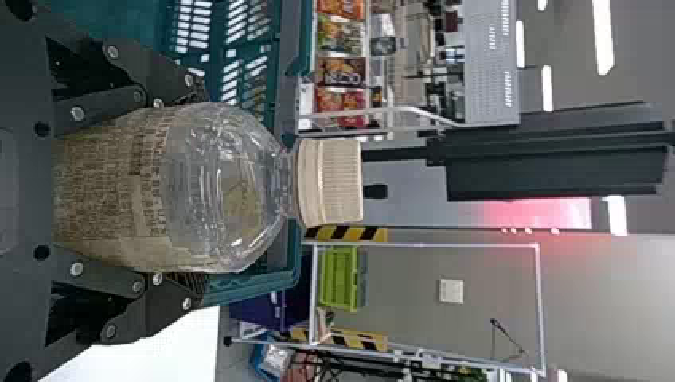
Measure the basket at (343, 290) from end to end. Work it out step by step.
Physical span ~ 32.2 cm
Endpoints: (343, 247), (343, 309)
Span in pixels = 309 - 247 = 62 px
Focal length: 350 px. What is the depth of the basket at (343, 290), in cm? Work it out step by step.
Depth = focal length * physical span / span in pixels = 350 * 32.2 / 62 = 181.8 cm
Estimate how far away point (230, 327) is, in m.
1.93
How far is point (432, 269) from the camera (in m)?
1.98
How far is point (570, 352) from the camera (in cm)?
168.4
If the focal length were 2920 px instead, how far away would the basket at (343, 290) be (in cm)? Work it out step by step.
Depth = focal length * physical span / span in pixels = 2920 * 32.2 / 62 = 1516.5 cm
